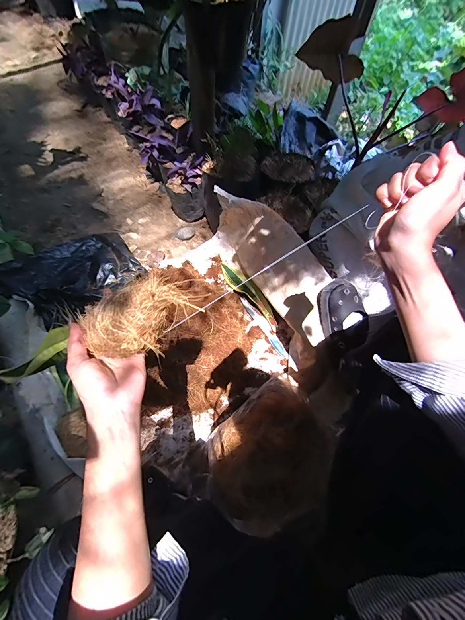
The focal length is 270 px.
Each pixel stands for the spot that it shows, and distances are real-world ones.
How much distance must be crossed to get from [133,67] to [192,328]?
3.910 ft

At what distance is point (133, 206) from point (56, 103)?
2.857 feet

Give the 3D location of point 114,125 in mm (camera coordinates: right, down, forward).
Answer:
(-553, -861, 1295)

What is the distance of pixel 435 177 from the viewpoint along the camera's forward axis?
240mm

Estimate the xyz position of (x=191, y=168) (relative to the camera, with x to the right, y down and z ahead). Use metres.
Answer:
(-0.137, -0.470, 0.918)

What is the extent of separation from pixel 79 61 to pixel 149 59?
34.1cm

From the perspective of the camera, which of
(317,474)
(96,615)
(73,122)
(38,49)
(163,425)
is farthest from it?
(38,49)

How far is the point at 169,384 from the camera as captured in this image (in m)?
0.657

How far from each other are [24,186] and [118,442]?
1211 millimetres

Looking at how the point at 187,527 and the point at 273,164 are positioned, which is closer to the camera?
the point at 187,527

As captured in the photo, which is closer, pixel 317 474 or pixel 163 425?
pixel 317 474

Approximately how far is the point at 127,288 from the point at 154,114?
1171 millimetres

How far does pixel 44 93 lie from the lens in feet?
4.661

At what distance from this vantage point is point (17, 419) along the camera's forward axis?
1.965 ft

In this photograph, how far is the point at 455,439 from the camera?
26.8 cm

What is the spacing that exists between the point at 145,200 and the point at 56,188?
1.134 feet

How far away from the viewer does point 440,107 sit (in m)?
0.876

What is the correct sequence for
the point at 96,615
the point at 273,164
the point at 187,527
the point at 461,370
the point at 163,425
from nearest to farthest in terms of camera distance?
1. the point at 96,615
2. the point at 461,370
3. the point at 187,527
4. the point at 163,425
5. the point at 273,164

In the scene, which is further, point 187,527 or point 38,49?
point 38,49

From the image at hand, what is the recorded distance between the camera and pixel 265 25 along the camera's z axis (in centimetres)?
146.7

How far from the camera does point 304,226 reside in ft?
2.554

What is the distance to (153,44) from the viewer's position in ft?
4.170

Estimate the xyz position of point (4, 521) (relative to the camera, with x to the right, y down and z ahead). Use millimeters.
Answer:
(-274, 255, 323)
